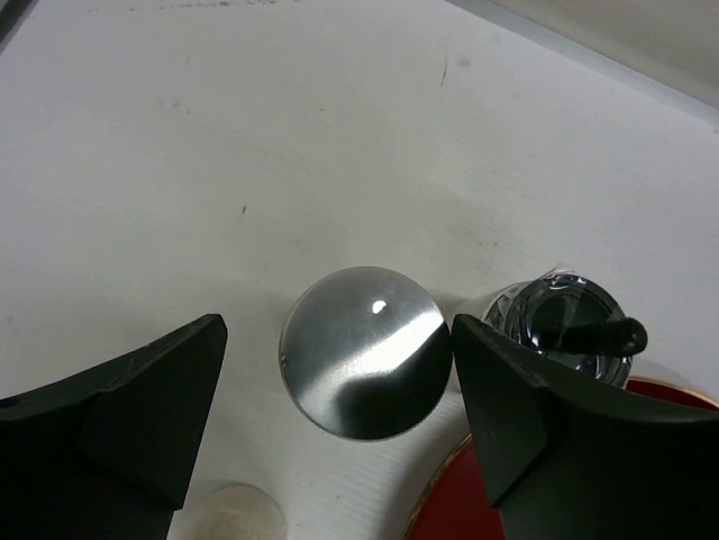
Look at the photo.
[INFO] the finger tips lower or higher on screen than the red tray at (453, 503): higher
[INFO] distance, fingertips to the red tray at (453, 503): 7.6 in
